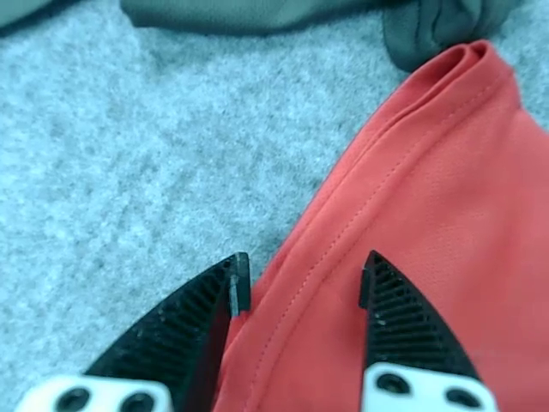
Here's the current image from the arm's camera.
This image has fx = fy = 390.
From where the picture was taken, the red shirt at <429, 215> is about 0.14m away.
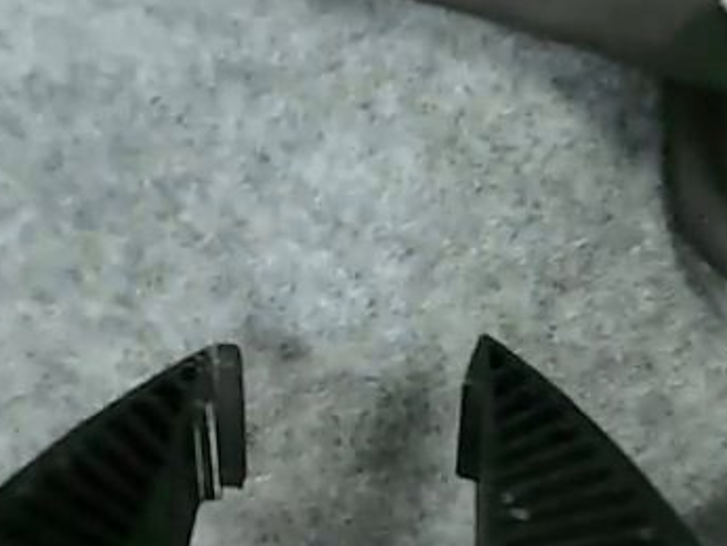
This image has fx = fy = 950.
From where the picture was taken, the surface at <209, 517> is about 0.14m away.
